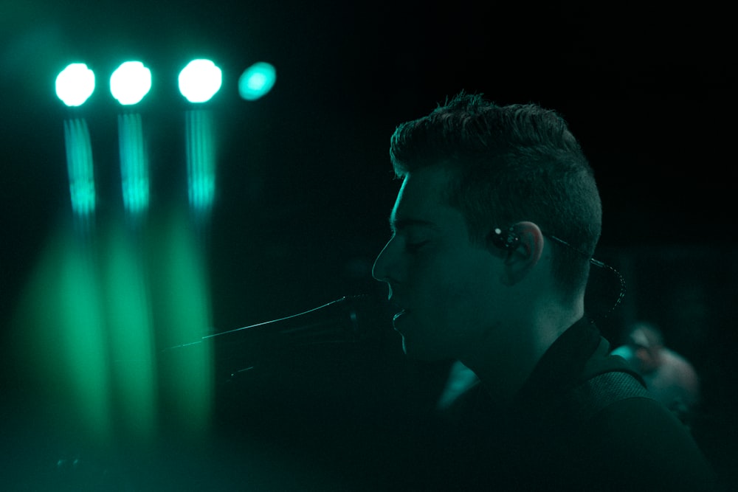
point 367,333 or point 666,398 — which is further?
point 666,398

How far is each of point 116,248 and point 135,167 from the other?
0.47 m

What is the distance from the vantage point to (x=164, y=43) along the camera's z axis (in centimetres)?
268

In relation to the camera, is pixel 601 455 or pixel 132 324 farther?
pixel 132 324

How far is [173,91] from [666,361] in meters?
3.01

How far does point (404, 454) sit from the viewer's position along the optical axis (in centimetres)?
237

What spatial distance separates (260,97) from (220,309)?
1224mm

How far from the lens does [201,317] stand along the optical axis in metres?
3.16

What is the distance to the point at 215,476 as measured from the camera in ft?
7.20

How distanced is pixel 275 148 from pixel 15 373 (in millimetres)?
2061

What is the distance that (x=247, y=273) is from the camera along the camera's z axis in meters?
3.16

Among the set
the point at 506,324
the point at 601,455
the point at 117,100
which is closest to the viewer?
the point at 601,455

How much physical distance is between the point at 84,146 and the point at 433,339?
2.58m

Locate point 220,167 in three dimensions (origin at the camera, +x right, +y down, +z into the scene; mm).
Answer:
(-823, -437, 2986)

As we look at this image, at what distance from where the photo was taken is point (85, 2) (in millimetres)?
2623

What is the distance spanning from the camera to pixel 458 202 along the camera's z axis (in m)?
1.17

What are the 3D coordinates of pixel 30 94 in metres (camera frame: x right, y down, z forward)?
(-1.78, -0.80, 2.83)

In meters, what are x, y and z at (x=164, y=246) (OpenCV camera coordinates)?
(-1.15, 0.00, 3.04)

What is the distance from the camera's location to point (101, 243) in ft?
9.95

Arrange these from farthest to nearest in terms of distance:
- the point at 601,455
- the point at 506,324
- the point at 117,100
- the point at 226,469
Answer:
1. the point at 117,100
2. the point at 226,469
3. the point at 506,324
4. the point at 601,455

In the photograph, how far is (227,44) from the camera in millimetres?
2684

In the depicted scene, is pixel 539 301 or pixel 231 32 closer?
pixel 539 301

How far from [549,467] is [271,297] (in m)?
2.32
